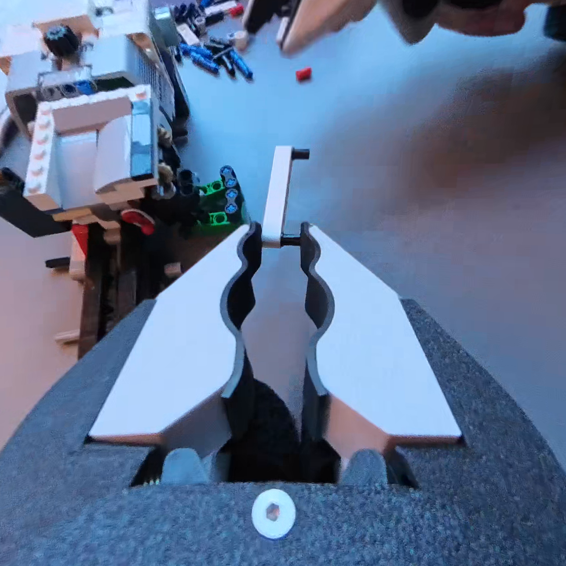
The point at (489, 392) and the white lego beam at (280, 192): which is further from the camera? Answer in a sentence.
Looking at the point at (489, 392) and the white lego beam at (280, 192), the one further back is the white lego beam at (280, 192).
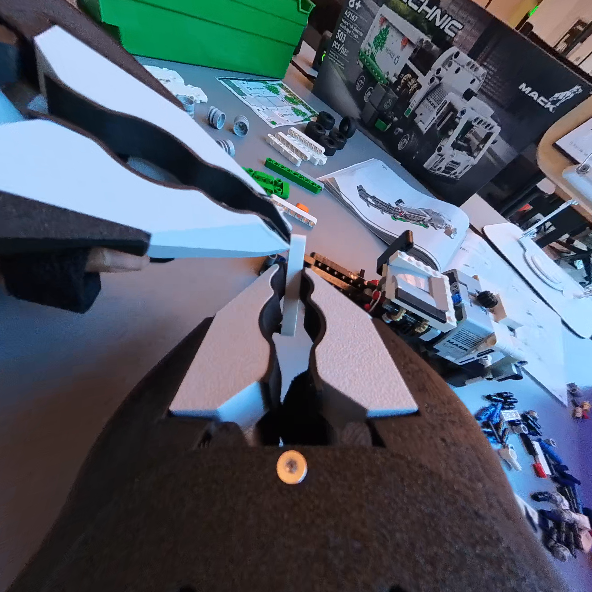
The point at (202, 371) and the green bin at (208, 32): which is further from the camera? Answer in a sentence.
Looking at the point at (202, 371) and the green bin at (208, 32), the one further back is the green bin at (208, 32).
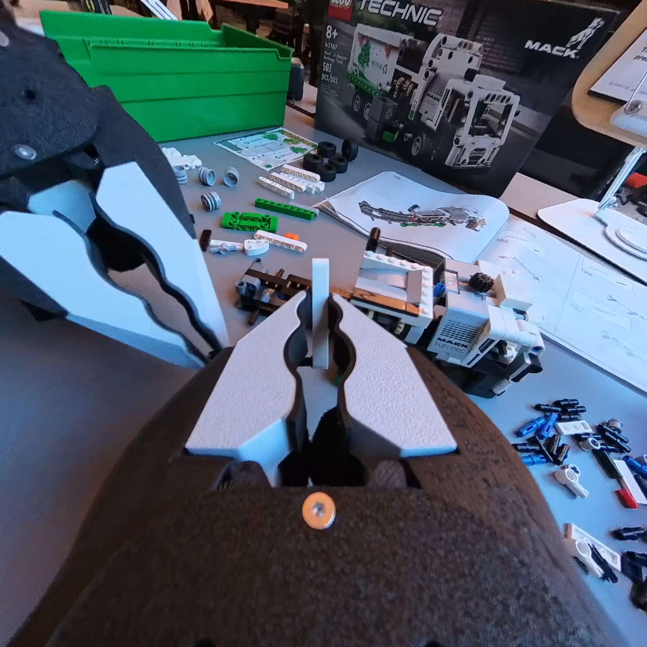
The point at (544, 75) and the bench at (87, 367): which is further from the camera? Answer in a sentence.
Looking at the point at (544, 75) and the bench at (87, 367), the one further back is the point at (544, 75).
